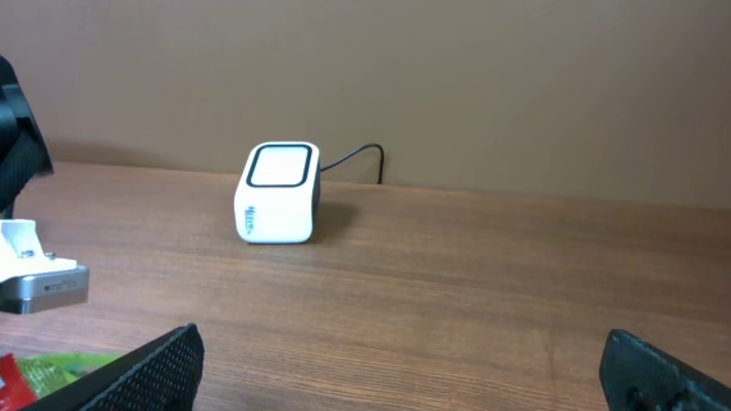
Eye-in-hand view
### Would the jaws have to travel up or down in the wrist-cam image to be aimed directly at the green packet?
Down.

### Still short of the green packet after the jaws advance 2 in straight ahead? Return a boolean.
True

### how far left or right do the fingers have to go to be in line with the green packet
9.0 in left.

